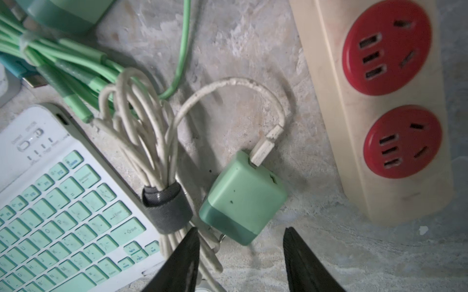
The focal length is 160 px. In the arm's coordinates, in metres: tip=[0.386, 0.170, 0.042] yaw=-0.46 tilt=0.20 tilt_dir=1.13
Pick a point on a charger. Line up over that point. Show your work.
Charger: pixel (243, 197)
Where the gripper would land: (239, 222)
Error right in the picture ≈ 0.001 m
Error up in the picture ≈ 0.017 m
Picture right, in the arm's axes = (cos(yaw), sin(yaw)) = (cos(-0.46), sin(-0.46)) = (0.896, -0.444)
Picture up, in the arm's axes = (-sin(yaw), cos(yaw)) = (0.444, 0.896)
Move = error right · picture right + error up · picture up = 0.001 · (0.896, -0.444) + 0.017 · (0.444, 0.896) = (0.008, 0.015) m
Target = tip + move = (0.386, 0.170) + (0.008, 0.015) = (0.394, 0.185) m
Distance to move = √(0.008² + 0.015²) = 0.017 m
Lined up before moving (within 0.02 m)? 0.017 < 0.02, so yes
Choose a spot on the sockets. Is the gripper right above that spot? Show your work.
Sockets: pixel (387, 48)
Where the gripper would land: (239, 222)
Error right in the picture ≈ 0.067 m
Error up in the picture ≈ 0.095 m
Picture right, in the arm's axes = (cos(yaw), sin(yaw)) = (cos(-0.46), sin(-0.46)) = (0.896, -0.444)
Picture up, in the arm's axes = (-sin(yaw), cos(yaw)) = (0.444, 0.896)
Move = error right · picture right + error up · picture up = 0.067 · (0.896, -0.444) + 0.095 · (0.444, 0.896) = (0.102, 0.055) m
Target = tip + move = (0.386, 0.170) + (0.102, 0.055) = (0.488, 0.225) m
Distance to move = √(0.102² + 0.055²) = 0.116 m
Lined up (within 0.02 m)? 0.116 ≥ 0.02, so no
